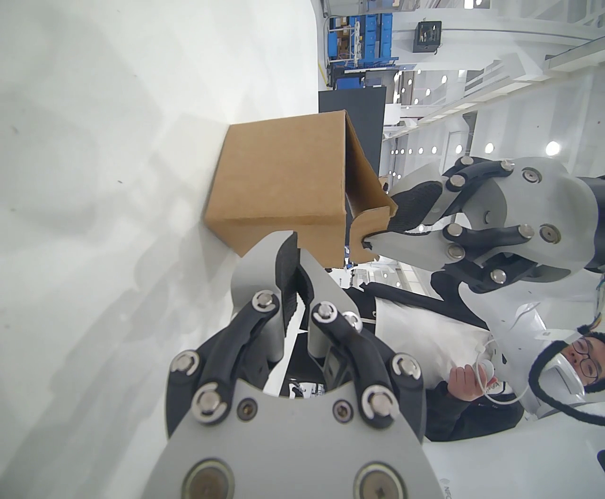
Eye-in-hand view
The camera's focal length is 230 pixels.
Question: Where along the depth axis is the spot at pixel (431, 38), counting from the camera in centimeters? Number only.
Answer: 498

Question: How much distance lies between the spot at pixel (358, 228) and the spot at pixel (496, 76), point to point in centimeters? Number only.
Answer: 755

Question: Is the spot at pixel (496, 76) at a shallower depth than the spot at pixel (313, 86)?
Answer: no

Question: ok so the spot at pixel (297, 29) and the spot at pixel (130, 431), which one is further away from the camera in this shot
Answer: spot at pixel (297, 29)

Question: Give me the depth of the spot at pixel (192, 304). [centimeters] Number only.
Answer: 13

